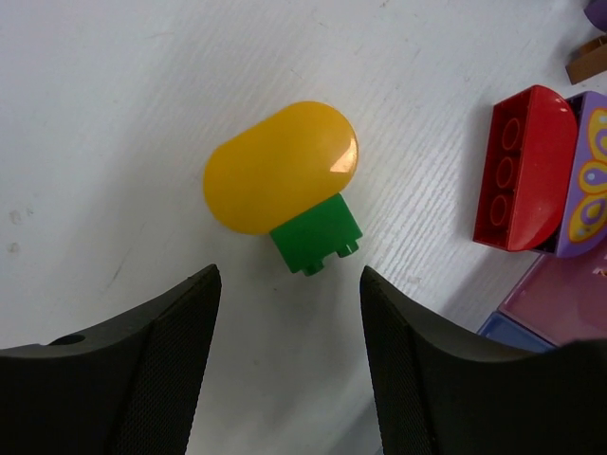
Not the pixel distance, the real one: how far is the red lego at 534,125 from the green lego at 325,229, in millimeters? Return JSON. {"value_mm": 88}
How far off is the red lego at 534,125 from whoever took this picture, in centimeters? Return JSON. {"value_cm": 14}
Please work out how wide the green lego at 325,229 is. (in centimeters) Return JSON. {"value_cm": 2}
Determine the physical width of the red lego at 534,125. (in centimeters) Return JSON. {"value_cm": 3}
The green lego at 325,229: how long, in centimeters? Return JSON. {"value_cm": 3}
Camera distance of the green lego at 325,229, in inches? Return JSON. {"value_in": 6}
